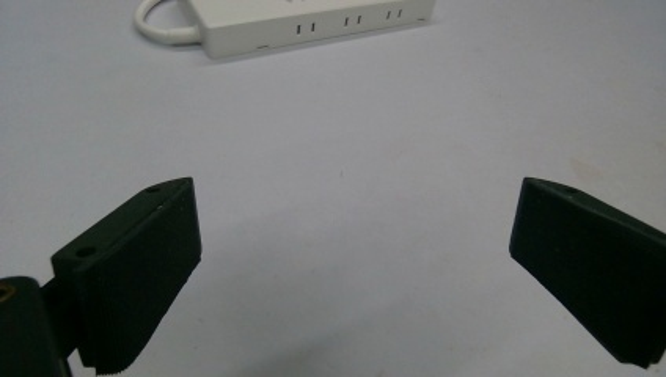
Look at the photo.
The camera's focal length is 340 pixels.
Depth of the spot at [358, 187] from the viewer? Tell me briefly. 0.194 m from the camera.
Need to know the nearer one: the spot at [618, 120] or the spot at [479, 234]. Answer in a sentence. It's the spot at [479, 234].
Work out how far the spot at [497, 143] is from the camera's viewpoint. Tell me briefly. 0.229 m, roughly.
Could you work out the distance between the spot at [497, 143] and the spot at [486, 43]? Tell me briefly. Just about 0.134 m.
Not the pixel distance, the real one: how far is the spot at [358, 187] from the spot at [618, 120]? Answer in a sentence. It's about 0.233 m.
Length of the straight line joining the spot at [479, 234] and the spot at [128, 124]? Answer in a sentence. That's roughly 0.210 m.
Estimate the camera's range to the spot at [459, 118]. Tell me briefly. Roughly 0.239 m from the viewpoint.
